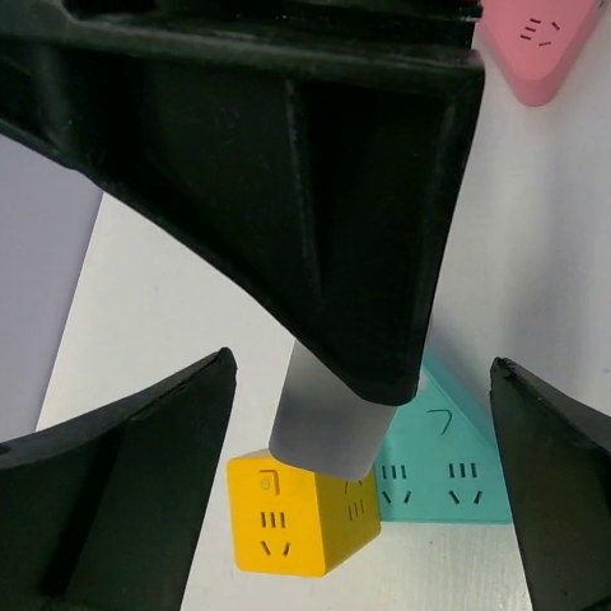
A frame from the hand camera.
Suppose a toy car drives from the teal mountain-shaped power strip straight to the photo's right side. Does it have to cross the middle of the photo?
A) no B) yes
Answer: A)
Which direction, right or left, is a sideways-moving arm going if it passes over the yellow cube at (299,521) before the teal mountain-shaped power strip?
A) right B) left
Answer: A)
